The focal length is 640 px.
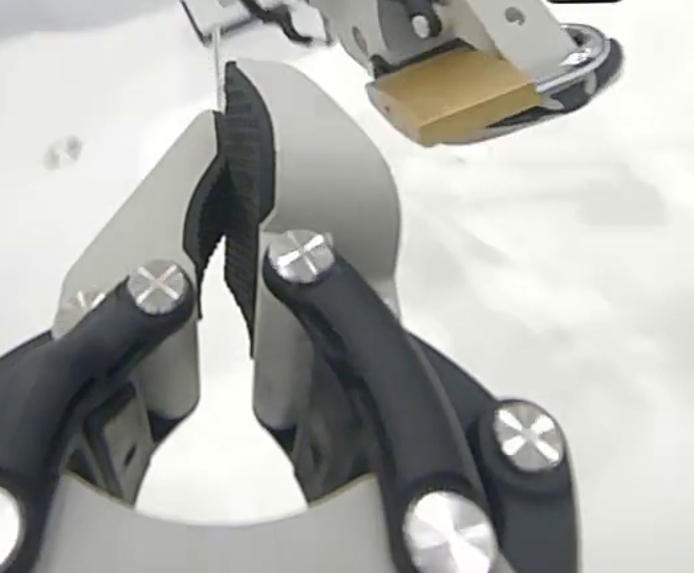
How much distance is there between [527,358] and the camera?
1.135ft

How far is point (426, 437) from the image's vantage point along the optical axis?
0.079 meters

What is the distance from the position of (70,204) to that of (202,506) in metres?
1.772

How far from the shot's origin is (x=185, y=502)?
0.353 metres

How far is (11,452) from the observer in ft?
0.222

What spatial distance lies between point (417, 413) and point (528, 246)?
12.62 inches

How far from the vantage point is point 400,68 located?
0.717ft

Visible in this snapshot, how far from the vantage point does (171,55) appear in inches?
93.69

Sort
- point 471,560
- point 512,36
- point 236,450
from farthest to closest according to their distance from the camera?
point 236,450, point 512,36, point 471,560

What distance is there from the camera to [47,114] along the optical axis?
2401 mm

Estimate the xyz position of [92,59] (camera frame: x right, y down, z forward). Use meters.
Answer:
(-1.115, -1.004, 2.640)

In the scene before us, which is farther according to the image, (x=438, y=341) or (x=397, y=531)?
(x=438, y=341)

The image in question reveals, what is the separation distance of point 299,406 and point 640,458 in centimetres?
24.3

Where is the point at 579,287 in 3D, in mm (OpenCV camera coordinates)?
(118, -2, 361)

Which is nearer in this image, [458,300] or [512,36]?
[512,36]

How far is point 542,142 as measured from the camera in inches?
16.97

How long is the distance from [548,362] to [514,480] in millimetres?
271
